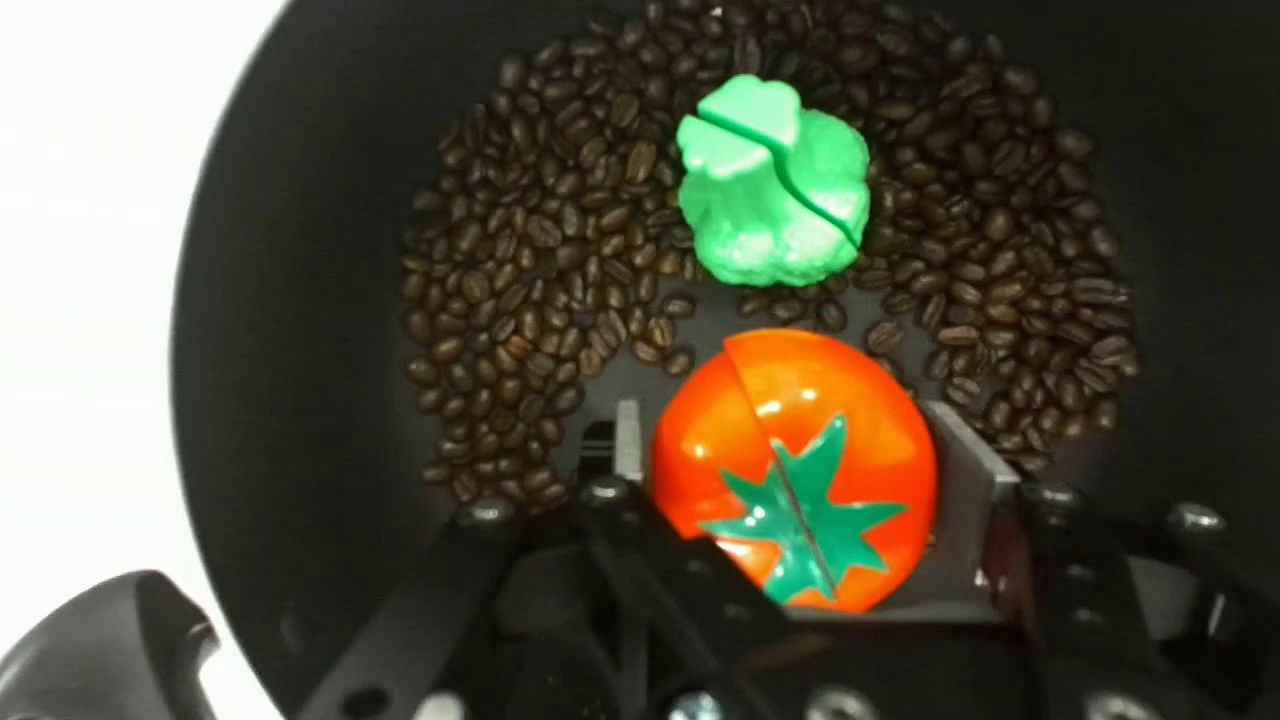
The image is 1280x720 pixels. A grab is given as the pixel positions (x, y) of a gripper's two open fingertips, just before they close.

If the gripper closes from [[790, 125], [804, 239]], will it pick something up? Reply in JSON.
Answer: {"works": false, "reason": "too_narrow"}

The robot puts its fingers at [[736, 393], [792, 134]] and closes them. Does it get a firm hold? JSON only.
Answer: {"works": false, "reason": "finger_hits_object"}

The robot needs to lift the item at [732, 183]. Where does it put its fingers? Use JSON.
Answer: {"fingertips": [[758, 41], [782, 324]]}

